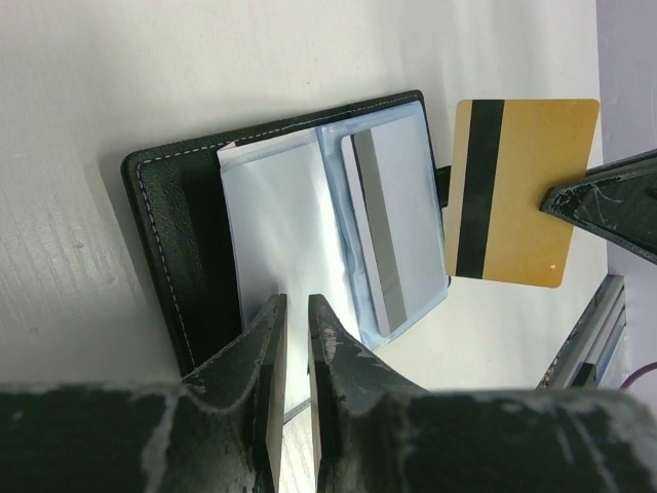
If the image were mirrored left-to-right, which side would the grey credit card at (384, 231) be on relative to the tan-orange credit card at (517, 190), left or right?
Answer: Right.
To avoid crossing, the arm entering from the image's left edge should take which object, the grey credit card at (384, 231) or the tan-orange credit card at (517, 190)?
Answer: The grey credit card.
